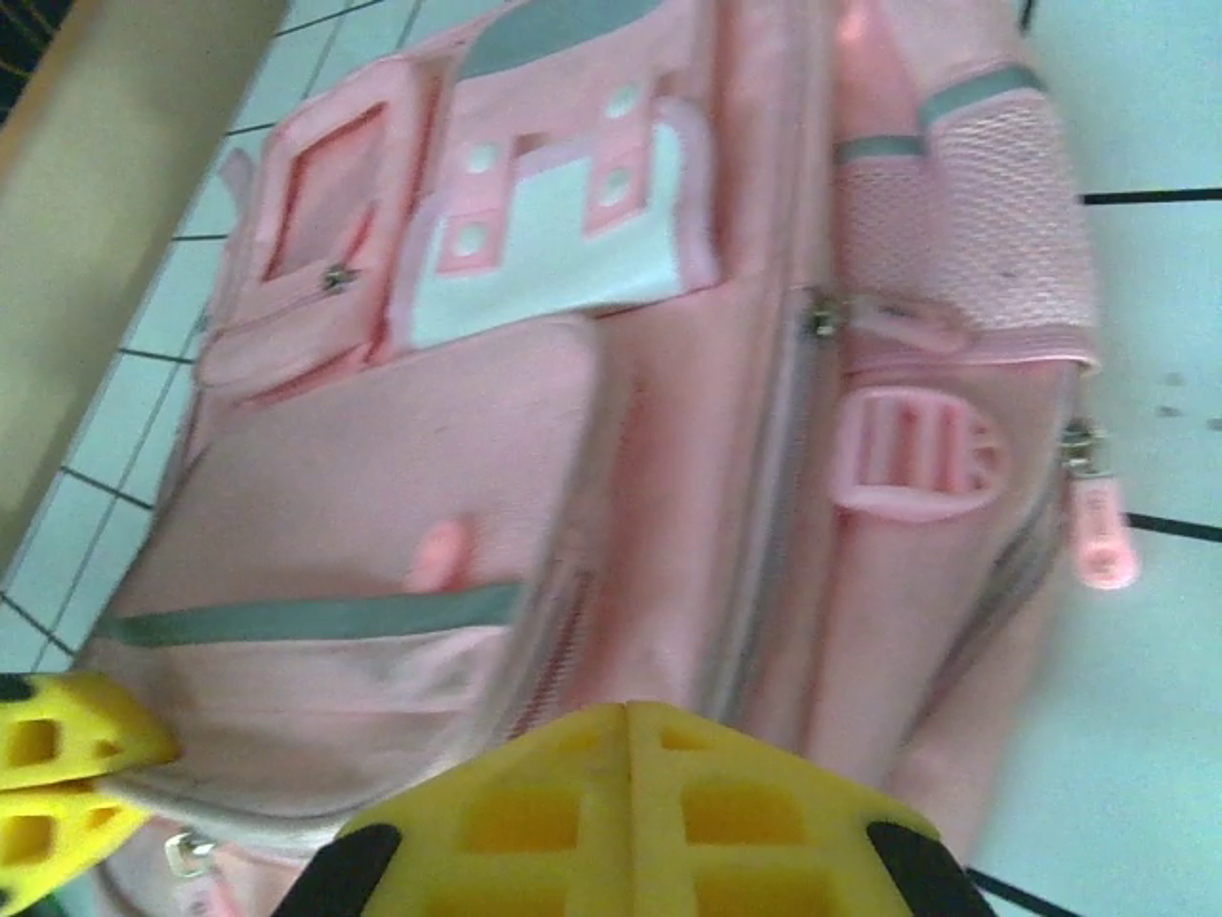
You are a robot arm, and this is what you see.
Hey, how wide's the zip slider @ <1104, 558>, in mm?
Roughly 14 millimeters
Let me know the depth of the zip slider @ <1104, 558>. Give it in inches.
Roughly 7.5 inches
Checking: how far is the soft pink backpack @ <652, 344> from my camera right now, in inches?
Roughly 7.8 inches
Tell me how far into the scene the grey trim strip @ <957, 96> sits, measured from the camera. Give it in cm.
Roughly 21.7 centimeters
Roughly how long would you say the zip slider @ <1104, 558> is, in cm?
Roughly 4.5 centimeters
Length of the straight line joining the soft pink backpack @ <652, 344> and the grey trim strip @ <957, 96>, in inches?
Roughly 4.7 inches
